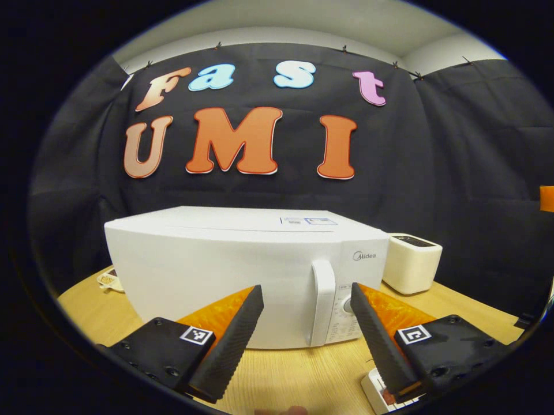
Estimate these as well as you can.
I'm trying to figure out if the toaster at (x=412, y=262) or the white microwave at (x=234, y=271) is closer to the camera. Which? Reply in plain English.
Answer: Looking at the toaster at (x=412, y=262) and the white microwave at (x=234, y=271), what sits nearer the lens is the white microwave.
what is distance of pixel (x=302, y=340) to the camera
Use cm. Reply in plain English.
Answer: Seen from the camera, pixel (x=302, y=340) lies at a depth of 20.2 cm.
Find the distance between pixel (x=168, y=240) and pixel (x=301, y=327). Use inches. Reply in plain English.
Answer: The real-world distance between pixel (x=168, y=240) and pixel (x=301, y=327) is approximately 8.2 in.
